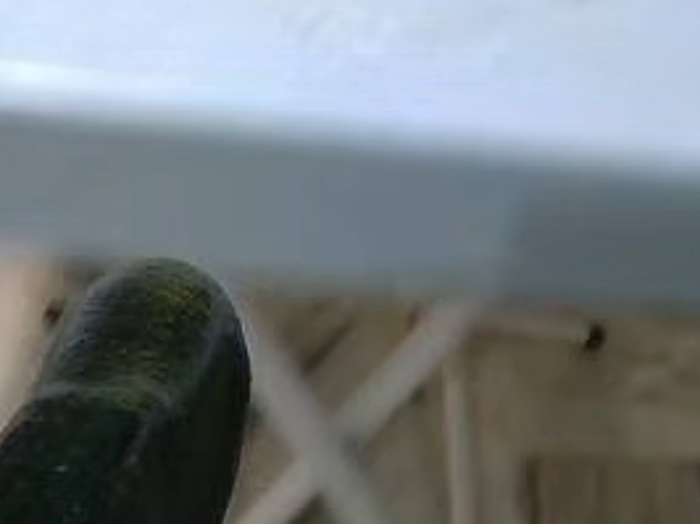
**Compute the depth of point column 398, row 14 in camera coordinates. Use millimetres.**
Close to 239 millimetres.

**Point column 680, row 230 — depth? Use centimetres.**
Around 22.0 centimetres.

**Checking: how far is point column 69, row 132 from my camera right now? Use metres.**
The depth is 0.211 metres.

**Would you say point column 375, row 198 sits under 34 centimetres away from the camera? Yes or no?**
Yes

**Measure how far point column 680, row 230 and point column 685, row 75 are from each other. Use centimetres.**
My estimate is 3.7 centimetres.

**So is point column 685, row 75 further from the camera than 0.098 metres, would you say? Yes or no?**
Yes

